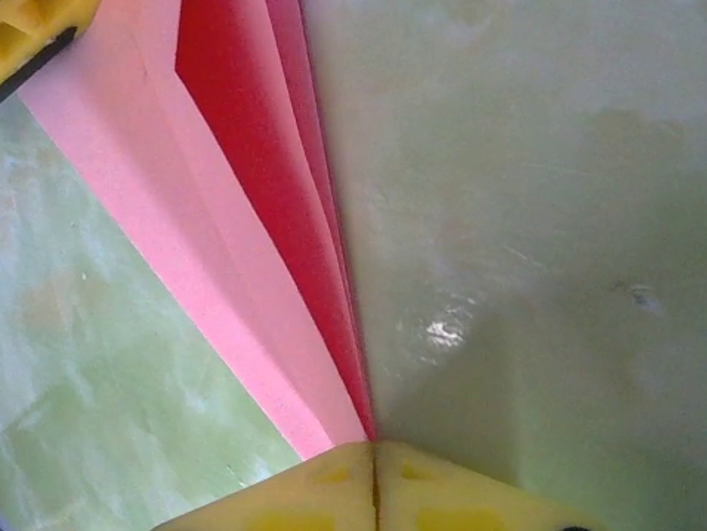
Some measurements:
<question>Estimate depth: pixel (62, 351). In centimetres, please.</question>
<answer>17.6</answer>
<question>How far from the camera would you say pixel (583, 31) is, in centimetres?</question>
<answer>5.9</answer>
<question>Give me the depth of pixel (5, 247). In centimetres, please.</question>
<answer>18.6</answer>
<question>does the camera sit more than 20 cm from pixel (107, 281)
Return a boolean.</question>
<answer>False</answer>
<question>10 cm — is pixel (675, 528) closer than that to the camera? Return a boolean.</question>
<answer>True</answer>
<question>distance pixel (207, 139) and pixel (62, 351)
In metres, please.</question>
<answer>0.106</answer>
